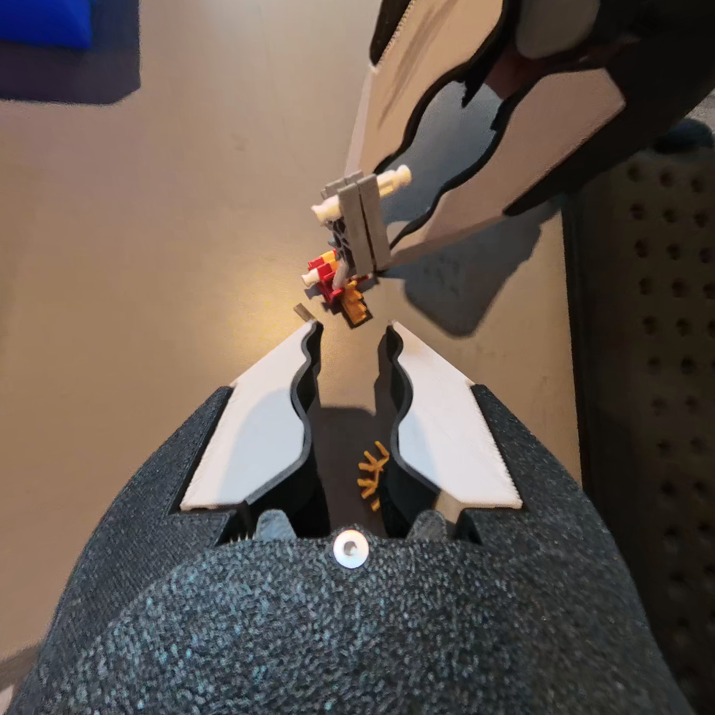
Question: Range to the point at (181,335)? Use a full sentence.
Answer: Relative to the camera, the point at (181,335) sits at a depth of 14.5 centimetres.

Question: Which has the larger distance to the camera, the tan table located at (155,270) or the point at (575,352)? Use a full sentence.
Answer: Of the tan table located at (155,270) and the point at (575,352), the more distant from the viewpoint is the point at (575,352).

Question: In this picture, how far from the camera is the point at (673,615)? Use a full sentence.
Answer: From the viewpoint of this photo, the point at (673,615) is 15.0 centimetres away.

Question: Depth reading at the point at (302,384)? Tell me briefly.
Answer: The depth at the point at (302,384) is 9.8 centimetres.

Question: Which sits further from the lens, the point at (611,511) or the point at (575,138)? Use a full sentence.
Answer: Ranking the point at (575,138) and the point at (611,511) by depth, the farther comes out as the point at (611,511).

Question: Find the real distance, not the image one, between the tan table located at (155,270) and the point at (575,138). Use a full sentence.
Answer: From the tan table located at (155,270) to the point at (575,138) it is 17.7 centimetres.

